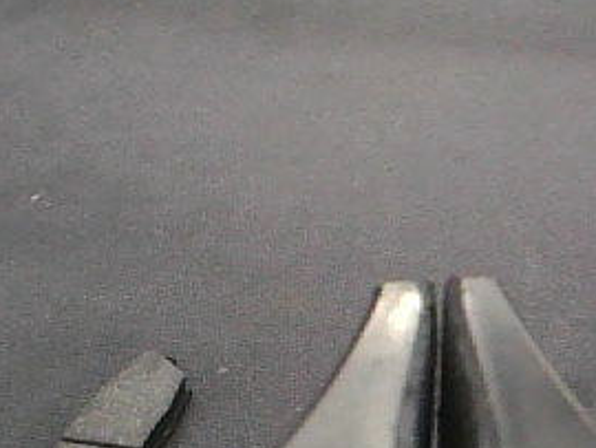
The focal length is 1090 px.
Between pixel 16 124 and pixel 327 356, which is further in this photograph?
pixel 16 124

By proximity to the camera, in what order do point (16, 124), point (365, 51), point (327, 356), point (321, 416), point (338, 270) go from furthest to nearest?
point (365, 51)
point (16, 124)
point (338, 270)
point (327, 356)
point (321, 416)

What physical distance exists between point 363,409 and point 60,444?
0.379 meters

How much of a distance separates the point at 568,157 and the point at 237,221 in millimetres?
195

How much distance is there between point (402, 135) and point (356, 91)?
0.213 feet

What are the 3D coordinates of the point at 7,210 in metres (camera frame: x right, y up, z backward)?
(-0.151, 0.009, -0.607)

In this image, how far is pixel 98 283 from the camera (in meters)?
0.551

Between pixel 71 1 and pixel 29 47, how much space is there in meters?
0.080

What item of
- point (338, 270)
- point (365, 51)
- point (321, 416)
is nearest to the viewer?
point (321, 416)

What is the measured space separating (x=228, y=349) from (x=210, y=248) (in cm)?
7.7

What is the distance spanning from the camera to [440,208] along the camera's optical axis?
58.7cm

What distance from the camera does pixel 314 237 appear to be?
0.572 metres

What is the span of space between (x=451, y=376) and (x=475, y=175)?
0.516 meters

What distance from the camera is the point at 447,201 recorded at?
0.593 metres

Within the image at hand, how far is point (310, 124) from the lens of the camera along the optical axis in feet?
2.197

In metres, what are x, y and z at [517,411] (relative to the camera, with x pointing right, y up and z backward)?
(0.018, -0.015, -0.090)

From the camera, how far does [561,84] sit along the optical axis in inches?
27.61

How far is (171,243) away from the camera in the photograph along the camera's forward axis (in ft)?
1.880

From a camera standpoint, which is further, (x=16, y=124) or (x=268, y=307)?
(x=16, y=124)

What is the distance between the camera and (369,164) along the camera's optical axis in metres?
0.628

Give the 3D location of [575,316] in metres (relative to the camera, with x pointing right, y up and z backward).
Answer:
(0.129, -0.044, -0.508)

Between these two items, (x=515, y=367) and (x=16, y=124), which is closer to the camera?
(x=515, y=367)

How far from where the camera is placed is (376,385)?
0.313ft
